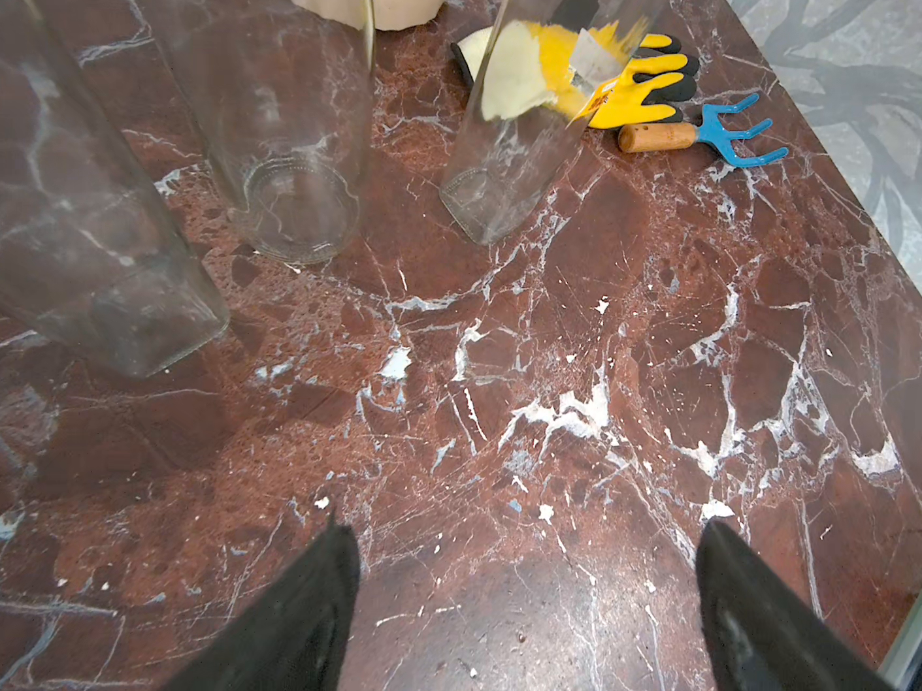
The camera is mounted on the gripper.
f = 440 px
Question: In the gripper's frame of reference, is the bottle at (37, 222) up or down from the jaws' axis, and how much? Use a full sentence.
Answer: The gripper's vertical error to the bottle at (37, 222), expressed in its own frame, is 5.2 centimetres up.

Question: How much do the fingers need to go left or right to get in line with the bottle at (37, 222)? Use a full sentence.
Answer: Centering the tool tip on the bottle at (37, 222) calls for a sideways translation of 13.0 centimetres left.

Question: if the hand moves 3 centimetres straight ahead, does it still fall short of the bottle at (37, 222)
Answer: Yes

